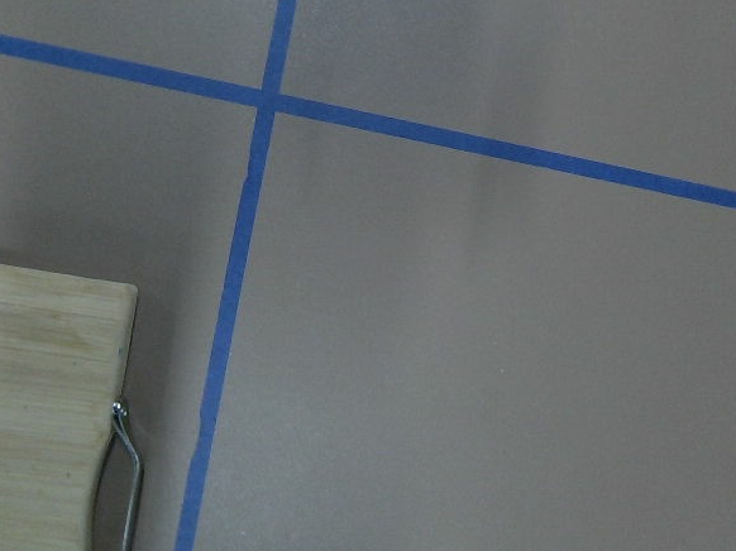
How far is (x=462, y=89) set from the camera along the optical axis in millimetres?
344

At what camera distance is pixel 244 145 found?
32.9cm

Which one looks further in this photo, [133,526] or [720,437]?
[720,437]

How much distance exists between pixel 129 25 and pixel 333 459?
0.271 meters

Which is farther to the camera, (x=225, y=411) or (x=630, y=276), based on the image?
(x=630, y=276)

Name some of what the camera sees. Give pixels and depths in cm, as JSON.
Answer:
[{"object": "metal handle", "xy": [122, 480], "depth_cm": 32.8}]

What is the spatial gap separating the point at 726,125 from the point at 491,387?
220mm

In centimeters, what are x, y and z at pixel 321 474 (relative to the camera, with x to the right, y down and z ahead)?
(-2.7, 11.6, 34.4)

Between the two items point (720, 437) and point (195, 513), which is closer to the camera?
point (195, 513)

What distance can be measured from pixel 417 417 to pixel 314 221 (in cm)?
13.1

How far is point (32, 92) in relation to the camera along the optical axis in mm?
314

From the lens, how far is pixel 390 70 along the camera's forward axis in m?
0.338

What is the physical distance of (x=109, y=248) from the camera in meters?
0.322

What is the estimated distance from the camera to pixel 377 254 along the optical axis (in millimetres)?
342

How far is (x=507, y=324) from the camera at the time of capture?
35.4cm

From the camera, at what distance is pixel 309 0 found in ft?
1.084

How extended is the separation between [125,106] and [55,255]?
91 mm

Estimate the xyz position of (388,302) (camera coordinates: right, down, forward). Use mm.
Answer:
(12, 16, 344)
